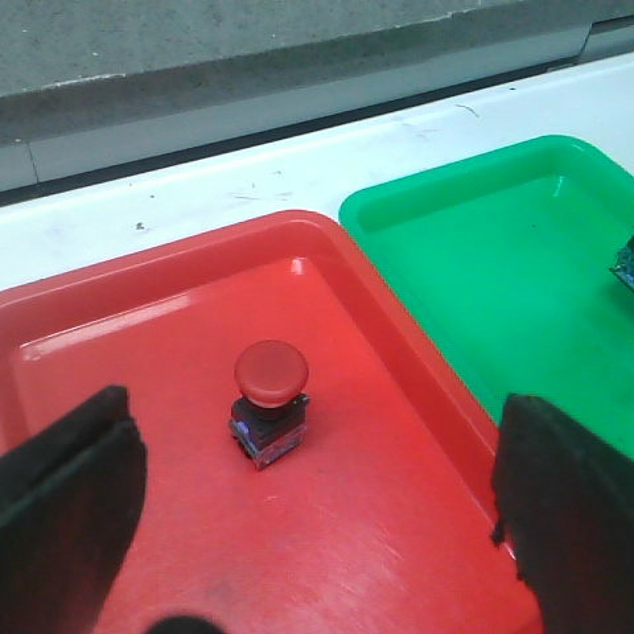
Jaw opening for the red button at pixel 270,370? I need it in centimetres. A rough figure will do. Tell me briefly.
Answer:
For the red button at pixel 270,370, the width is 4 centimetres.
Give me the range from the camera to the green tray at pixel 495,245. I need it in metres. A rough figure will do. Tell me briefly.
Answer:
The green tray at pixel 495,245 has a depth from the camera of 0.52 metres.
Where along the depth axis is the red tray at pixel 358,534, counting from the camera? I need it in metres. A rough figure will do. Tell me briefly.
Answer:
The camera is separated from the red tray at pixel 358,534 by 0.35 metres.
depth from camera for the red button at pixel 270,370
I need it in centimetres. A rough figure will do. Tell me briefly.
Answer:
In this image, the depth of the red button at pixel 270,370 is roughly 33 centimetres.
